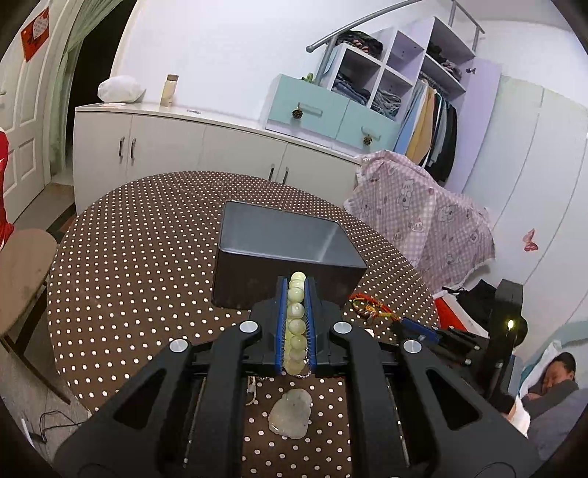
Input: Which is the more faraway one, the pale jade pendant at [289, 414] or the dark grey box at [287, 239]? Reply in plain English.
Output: Farther: the dark grey box
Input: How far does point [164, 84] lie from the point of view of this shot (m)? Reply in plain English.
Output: Around 1.026 m.
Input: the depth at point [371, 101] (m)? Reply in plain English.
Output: Maybe 1.048 m.
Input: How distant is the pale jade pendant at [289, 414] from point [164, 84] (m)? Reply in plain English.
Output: Looks like 1.589 m.
